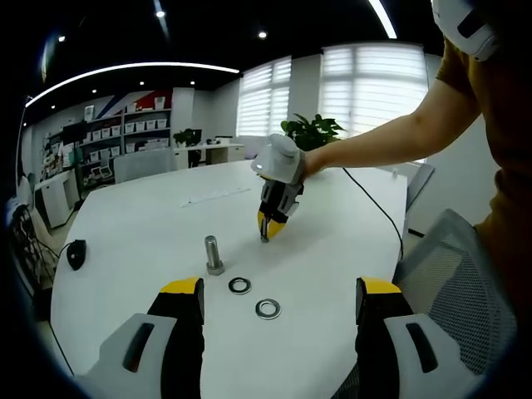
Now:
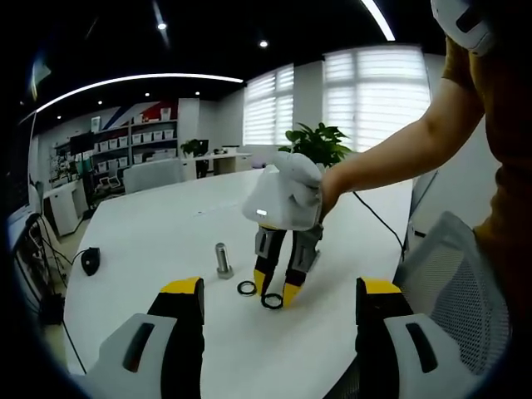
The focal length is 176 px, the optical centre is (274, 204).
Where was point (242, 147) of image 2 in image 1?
[235, 138]
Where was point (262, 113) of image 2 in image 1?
[257, 104]
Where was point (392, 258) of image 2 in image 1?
[390, 256]
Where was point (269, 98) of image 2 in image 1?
[265, 89]
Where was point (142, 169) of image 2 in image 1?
[133, 158]
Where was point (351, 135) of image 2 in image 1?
[347, 128]
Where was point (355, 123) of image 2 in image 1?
[351, 118]
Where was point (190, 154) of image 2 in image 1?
[183, 143]
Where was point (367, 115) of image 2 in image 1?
[364, 110]
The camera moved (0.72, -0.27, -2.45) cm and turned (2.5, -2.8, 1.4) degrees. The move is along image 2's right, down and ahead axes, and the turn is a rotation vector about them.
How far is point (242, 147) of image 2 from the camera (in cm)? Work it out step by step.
Match in image 1: (235, 138)
Lens distortion: small
Without the rotation = (235, 138) rotated by (-2.5, 2.8, -1.4) degrees = (243, 148)
Parallax in x = 243 - 242 = 1 px, too small to triangulate
Depth ≈ 394.4 cm
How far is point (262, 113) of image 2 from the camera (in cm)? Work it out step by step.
Match in image 1: (257, 104)
Lens distortion: too large to triangulate
Depth ≈ 341.8 cm
